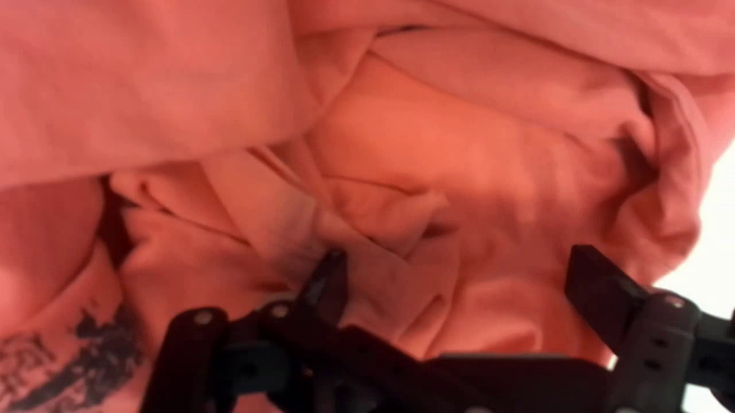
Which sits further from the lens, point (459, 213) or point (201, 69)? Tell me briefly. I'd go with point (459, 213).
Please report the distance between the lens and point (585, 380). Answer in centimetres. Tell me briefly. Around 8.9 centimeters.
Determine whether point (623, 125) is positioned at a distance of less than 6 centimeters from the camera. True or false? false
What's the range from the camera to point (358, 140), in centimetres? Tell me briefly. 14.7 centimeters from the camera.
How far is point (405, 364) from me, looking through this camera, in centimetres? Tell me briefly. The camera is 8.5 centimeters from point (405, 364).
what is distance of point (119, 330) to the camera
Answer in centimetres. Tell me briefly. Maybe 11.4 centimeters.
